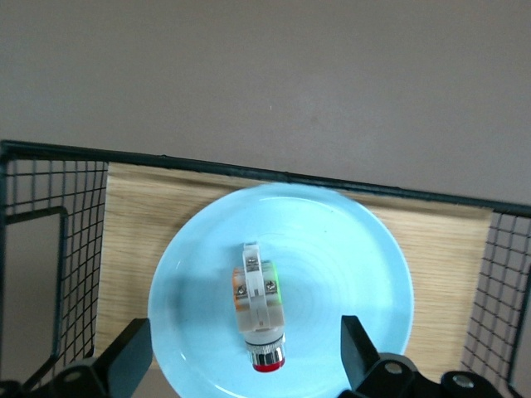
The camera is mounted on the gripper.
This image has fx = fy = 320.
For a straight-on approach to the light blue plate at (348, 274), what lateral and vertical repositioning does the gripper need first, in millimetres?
Right by 70 mm and up by 3 mm

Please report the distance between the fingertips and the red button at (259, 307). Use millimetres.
35 mm

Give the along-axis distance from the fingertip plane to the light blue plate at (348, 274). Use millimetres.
73 mm

